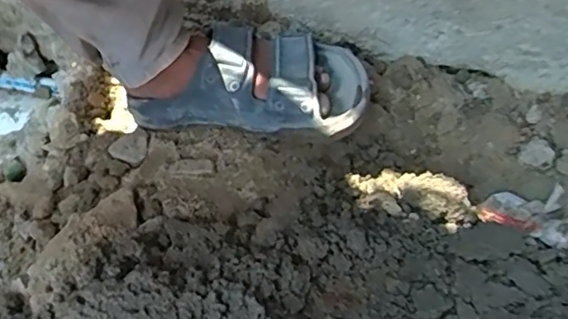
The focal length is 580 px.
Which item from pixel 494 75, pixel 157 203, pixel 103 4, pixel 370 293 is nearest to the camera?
pixel 103 4

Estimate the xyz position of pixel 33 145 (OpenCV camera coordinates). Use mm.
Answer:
(-302, -17, 691)

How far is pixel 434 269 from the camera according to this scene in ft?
1.748

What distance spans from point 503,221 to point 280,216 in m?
0.215

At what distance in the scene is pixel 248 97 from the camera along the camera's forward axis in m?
0.564

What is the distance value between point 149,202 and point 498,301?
33.4cm

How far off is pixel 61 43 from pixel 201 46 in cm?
33.2

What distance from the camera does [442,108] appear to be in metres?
0.619

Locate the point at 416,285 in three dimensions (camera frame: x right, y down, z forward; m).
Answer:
(0.118, 0.112, 0.520)

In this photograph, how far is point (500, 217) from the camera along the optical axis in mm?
569

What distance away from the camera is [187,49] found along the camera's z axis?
1.829 feet

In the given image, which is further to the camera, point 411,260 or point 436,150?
point 436,150

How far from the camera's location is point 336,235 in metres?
0.517

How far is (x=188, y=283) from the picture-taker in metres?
0.491

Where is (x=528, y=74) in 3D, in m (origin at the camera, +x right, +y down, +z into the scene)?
(0.256, -0.089, 0.615)

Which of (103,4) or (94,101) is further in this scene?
(94,101)

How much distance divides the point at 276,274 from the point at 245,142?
0.161 m

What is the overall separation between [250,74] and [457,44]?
0.219 m

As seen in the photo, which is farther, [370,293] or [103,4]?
[370,293]

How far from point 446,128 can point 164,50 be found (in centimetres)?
30.1

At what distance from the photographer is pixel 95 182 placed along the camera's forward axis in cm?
60.4

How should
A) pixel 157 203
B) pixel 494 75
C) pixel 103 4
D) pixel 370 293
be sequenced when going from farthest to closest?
1. pixel 494 75
2. pixel 157 203
3. pixel 370 293
4. pixel 103 4

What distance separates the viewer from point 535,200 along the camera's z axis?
0.562 meters
